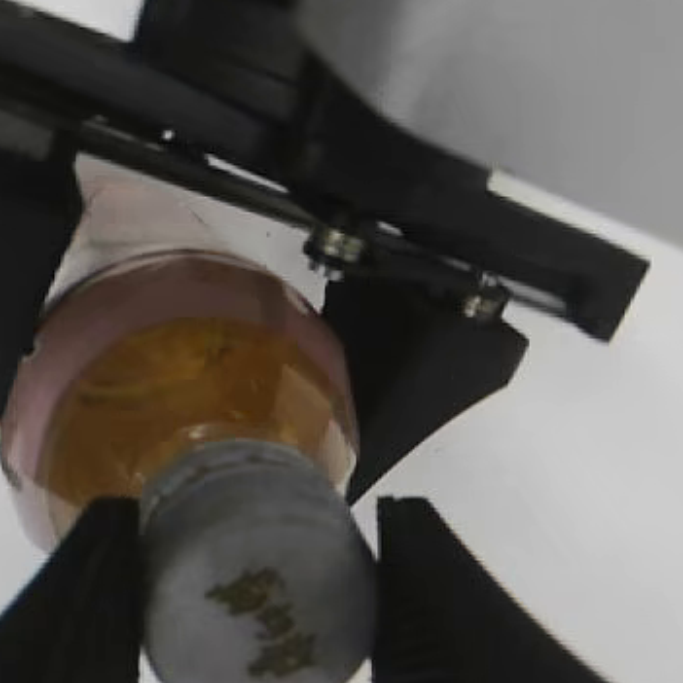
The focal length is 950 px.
1. Robot, how far are your fingertips from the grey cap at pixel <257, 606> in cm? Tell me briefly.
1.6 centimetres, roughly.
